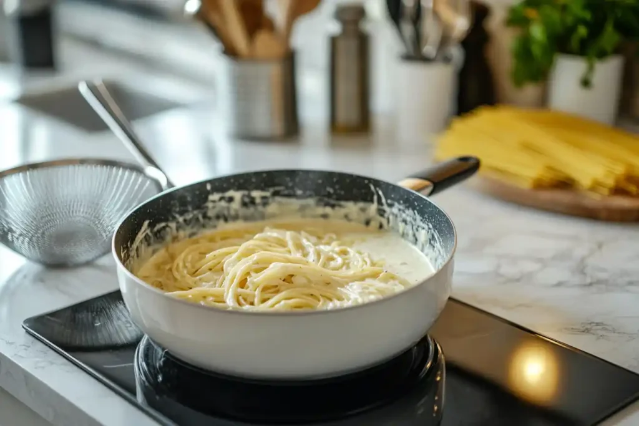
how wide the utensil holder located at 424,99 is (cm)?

9.2 centimeters.

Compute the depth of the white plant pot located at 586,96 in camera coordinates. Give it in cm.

192.1 centimeters.

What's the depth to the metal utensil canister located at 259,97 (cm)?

196.7 centimeters.

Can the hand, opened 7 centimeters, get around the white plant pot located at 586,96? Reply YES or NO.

NO.

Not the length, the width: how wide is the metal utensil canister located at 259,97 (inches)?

4.8 inches.

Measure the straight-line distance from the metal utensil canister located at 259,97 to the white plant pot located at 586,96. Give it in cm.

49.4 centimeters.

